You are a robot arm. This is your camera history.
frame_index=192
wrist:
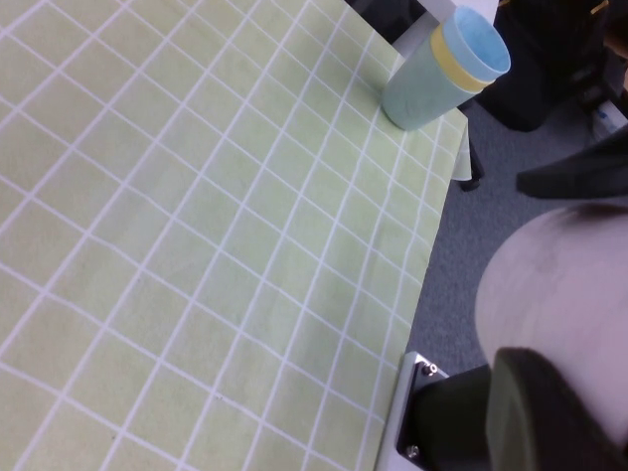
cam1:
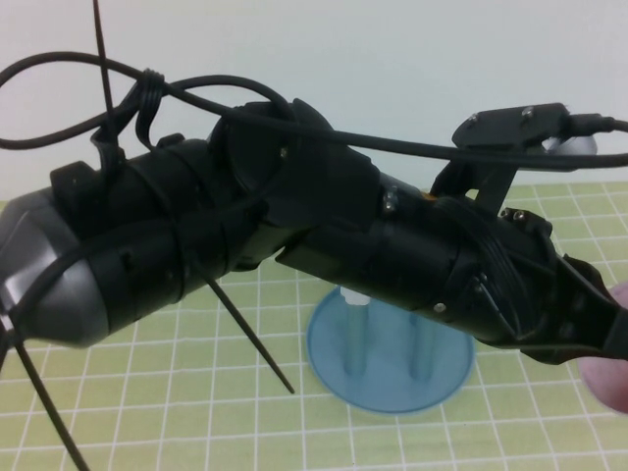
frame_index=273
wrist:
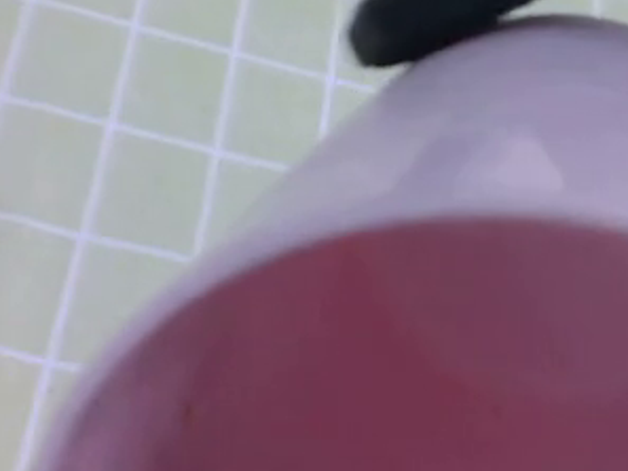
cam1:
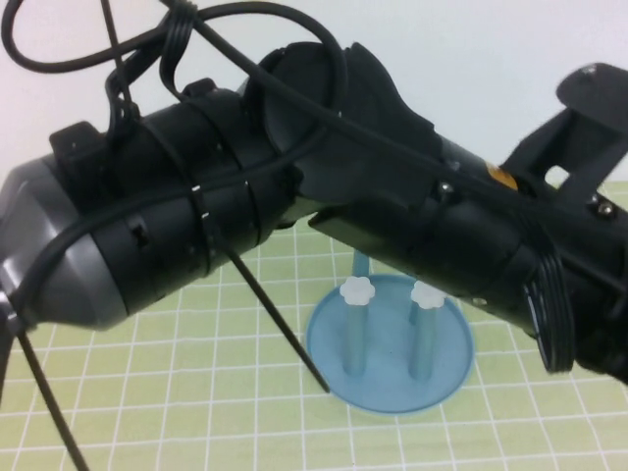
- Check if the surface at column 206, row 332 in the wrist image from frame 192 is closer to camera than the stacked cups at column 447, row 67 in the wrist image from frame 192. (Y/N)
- Y.
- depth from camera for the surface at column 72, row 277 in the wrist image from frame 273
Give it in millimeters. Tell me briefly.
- 469 mm from the camera.
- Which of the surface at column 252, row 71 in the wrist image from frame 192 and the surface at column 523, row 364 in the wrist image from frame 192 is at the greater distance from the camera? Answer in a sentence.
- The surface at column 252, row 71 in the wrist image from frame 192 sits farther back.
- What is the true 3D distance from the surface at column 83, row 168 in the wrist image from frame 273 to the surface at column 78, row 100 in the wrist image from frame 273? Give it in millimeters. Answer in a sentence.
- The distance is about 31 mm.
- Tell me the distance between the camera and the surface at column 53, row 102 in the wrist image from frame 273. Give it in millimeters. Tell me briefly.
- 502 mm, roughly.
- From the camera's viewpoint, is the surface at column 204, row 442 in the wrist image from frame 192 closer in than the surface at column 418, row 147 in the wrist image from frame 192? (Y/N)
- Y.
